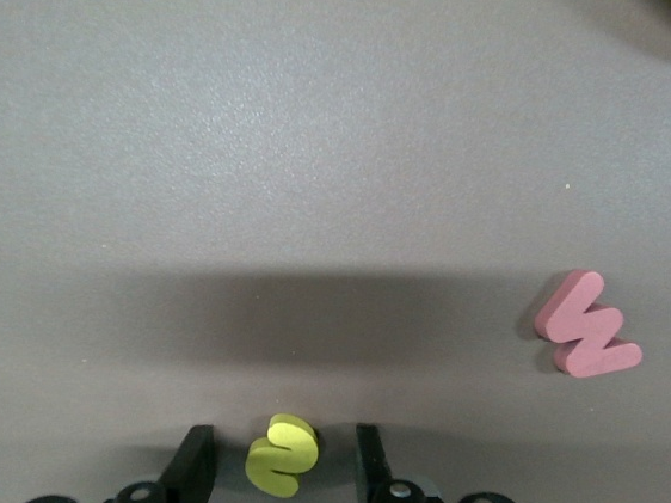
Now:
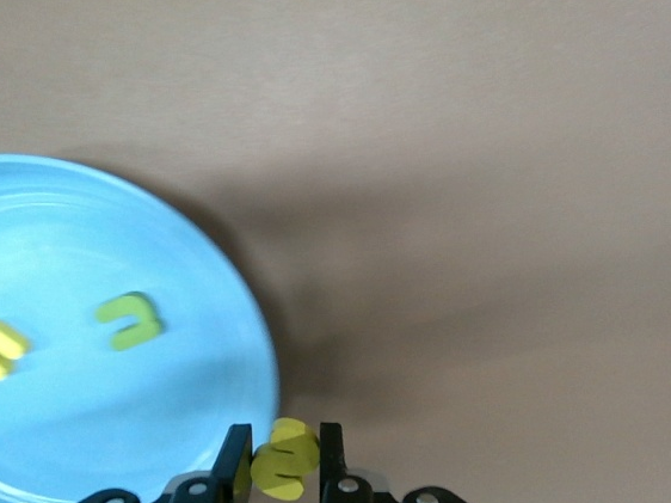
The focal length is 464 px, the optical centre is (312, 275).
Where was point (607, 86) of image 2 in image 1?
out of view
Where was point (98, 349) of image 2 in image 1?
out of view
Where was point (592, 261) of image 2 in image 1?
out of view
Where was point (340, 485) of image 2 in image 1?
on the gripper
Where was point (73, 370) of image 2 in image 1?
out of view
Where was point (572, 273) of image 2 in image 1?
out of view
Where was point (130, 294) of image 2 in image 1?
out of view
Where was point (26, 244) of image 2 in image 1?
out of view
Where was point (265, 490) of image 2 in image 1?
moved
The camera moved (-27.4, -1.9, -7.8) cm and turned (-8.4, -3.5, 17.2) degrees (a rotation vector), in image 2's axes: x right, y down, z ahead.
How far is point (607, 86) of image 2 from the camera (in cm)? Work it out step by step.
Same point in image 1: out of view, so can't triangulate
Depth: about 19.5 cm
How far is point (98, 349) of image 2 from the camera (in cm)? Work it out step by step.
Same point in image 1: out of view, so can't triangulate
Depth: about 21.2 cm
